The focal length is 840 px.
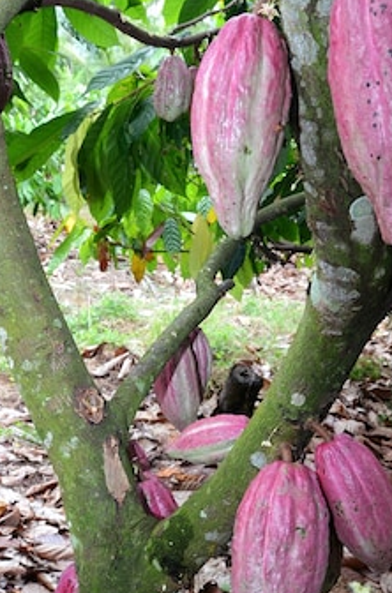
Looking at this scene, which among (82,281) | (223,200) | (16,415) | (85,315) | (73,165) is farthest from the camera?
(82,281)

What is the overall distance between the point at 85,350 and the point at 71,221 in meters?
1.51

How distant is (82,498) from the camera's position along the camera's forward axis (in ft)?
2.73

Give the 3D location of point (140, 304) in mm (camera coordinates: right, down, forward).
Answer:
(-309, 43, 4698)

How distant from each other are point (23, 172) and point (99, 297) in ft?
11.4

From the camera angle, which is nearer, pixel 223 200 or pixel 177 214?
pixel 223 200

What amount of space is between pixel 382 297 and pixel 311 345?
77 millimetres

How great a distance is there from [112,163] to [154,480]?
70 cm

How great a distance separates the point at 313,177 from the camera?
63 cm

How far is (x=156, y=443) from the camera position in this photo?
2.83 meters

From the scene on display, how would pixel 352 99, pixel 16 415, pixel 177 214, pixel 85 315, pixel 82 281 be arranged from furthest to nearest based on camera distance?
pixel 82 281, pixel 85 315, pixel 16 415, pixel 177 214, pixel 352 99

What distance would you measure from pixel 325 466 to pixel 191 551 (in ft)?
0.51

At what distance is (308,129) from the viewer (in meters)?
0.62

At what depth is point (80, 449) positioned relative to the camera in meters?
0.82

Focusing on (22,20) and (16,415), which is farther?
(16,415)

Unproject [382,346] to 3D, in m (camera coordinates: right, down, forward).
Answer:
(0.88, 0.24, 4.00)

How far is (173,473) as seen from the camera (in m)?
2.51

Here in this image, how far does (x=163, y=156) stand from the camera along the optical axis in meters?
1.62

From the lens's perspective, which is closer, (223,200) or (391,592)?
(223,200)

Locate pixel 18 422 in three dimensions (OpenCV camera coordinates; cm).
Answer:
(-61, 43, 293)

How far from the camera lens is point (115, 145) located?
4.72 feet

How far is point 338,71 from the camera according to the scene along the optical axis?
55cm

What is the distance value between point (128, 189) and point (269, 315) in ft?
9.64
